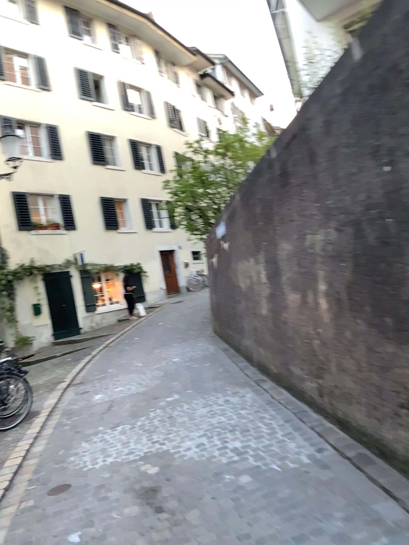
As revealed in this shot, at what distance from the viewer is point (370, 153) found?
9.17ft

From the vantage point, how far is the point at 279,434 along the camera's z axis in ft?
12.3

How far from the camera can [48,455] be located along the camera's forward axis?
171 inches

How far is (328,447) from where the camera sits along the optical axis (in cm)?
331

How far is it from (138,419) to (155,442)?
0.86 meters

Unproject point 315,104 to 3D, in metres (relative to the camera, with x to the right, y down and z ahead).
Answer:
(0.89, -1.30, 3.62)

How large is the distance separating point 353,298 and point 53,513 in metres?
2.57

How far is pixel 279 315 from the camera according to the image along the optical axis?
486cm

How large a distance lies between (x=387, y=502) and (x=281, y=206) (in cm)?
284

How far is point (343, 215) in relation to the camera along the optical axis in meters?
3.25

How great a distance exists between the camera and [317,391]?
3.95 meters

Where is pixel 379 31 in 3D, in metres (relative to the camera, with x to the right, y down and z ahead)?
(1.01, -1.34, 2.60)

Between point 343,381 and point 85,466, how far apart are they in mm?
2270

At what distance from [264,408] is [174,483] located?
4.94ft

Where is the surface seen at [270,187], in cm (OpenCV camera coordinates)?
(73, -87, 496)

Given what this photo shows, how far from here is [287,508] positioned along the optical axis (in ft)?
8.63

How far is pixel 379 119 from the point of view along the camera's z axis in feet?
8.77

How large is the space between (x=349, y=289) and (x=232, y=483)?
1.56 meters
